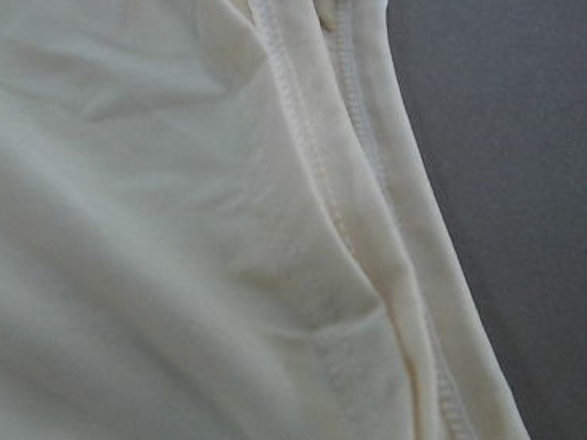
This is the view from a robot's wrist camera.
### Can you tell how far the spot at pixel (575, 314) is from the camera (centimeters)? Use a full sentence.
The distance from the camera to the spot at pixel (575, 314) is 18 centimeters.

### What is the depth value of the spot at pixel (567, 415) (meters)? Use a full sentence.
From the viewpoint of this photo, the spot at pixel (567, 415) is 0.17 meters away.

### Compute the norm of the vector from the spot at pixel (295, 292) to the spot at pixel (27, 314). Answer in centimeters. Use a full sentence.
As the crow flies, the spot at pixel (295, 292) to the spot at pixel (27, 314) is 8 centimeters.

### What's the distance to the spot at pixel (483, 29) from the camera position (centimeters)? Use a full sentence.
Relative to the camera, the spot at pixel (483, 29) sits at a depth of 22 centimeters.

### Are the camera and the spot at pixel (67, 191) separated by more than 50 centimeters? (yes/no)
no

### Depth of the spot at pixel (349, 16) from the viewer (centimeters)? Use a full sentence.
Relative to the camera, the spot at pixel (349, 16) sits at a depth of 23 centimeters.

